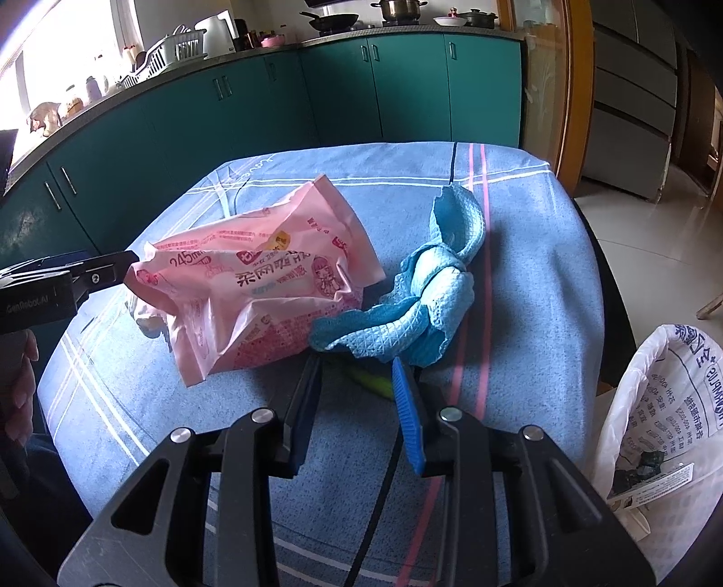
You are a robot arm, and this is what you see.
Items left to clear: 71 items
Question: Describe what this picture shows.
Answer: A gripper reaches over a table with a blue striped cover, where a crumpled pink wrapper and a knotted light blue cloth lie, with another black gripper at the left, green kitchen cabinets behind and a lined bin at the right.

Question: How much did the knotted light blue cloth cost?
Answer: Can't tell from the photo.

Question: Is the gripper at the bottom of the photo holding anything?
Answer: No, its jaws are open and there is nothing gripped between them.

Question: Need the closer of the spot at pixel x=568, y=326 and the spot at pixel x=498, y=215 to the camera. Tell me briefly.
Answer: The spot at pixel x=568, y=326 is the nearer one.

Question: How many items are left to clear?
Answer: There are 71 items left to clear.

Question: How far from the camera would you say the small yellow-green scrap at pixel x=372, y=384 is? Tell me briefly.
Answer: It's 13.0 cm away.

